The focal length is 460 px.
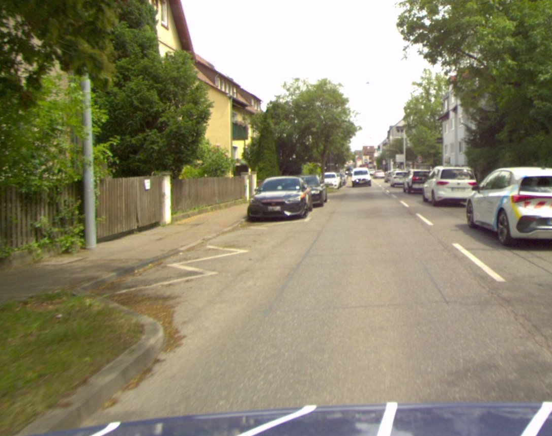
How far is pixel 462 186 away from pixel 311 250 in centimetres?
951

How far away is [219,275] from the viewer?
8.20 meters

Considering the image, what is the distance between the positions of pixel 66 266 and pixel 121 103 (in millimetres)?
5933

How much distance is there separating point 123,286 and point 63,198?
3073 millimetres

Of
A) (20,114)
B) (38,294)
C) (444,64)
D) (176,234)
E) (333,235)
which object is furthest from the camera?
(444,64)

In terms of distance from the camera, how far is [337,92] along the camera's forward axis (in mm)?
31675

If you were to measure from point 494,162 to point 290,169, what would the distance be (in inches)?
644

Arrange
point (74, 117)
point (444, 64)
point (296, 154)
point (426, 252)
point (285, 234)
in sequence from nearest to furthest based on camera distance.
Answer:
point (426, 252) < point (74, 117) < point (285, 234) < point (444, 64) < point (296, 154)

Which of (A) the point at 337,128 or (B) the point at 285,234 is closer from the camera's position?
(B) the point at 285,234

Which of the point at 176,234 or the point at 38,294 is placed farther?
the point at 176,234

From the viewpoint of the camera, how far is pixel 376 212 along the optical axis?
16.9 meters

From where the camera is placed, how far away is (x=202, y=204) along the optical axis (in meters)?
17.9

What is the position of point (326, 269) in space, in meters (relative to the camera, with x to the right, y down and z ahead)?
(0.91, 0.85, 7.86)

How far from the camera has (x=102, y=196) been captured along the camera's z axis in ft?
37.8

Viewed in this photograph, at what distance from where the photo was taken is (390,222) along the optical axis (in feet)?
42.2

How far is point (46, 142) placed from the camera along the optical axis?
982 centimetres

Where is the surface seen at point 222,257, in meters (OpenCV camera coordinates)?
(-0.96, 0.77, 10.11)

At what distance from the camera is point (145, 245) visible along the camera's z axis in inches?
452

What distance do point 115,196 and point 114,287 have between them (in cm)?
453

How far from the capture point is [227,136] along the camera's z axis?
105 ft

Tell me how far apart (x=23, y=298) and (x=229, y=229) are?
7475mm

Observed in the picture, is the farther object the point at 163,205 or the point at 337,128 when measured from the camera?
the point at 337,128

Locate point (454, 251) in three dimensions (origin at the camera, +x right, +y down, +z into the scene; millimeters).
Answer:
(3404, 660, 8396)
